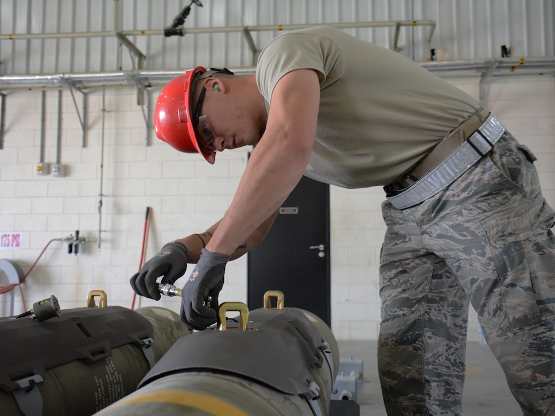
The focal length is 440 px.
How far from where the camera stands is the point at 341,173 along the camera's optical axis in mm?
1401

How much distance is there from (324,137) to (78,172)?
4.24m

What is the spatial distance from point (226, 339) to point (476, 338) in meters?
4.05

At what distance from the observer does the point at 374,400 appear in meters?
2.60

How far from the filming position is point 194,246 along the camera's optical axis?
4.74 feet

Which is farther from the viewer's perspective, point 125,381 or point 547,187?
point 547,187

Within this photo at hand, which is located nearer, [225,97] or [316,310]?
[225,97]

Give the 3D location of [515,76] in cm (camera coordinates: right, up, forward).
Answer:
(242, 134, 446)

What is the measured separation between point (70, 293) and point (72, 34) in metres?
2.63

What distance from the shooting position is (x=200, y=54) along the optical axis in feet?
15.6

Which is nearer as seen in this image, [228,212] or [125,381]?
[228,212]

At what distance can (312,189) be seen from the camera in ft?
15.3

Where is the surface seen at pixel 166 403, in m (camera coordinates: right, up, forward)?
(-0.16, -0.28, 0.65)

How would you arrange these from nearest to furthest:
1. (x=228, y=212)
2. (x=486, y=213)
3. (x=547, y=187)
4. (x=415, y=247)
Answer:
(x=228, y=212) < (x=486, y=213) < (x=415, y=247) < (x=547, y=187)

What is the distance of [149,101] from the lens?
4.81m

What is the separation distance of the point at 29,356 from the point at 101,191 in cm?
403

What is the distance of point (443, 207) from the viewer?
48.7 inches

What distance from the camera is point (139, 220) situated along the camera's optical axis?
15.5 ft

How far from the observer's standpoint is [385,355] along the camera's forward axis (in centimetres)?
144

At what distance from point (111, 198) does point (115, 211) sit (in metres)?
0.14

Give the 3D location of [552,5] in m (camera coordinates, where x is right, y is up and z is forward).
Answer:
(2.77, 2.04, 4.41)

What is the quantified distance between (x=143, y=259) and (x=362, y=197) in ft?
7.80

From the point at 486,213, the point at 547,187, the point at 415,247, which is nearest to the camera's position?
the point at 486,213
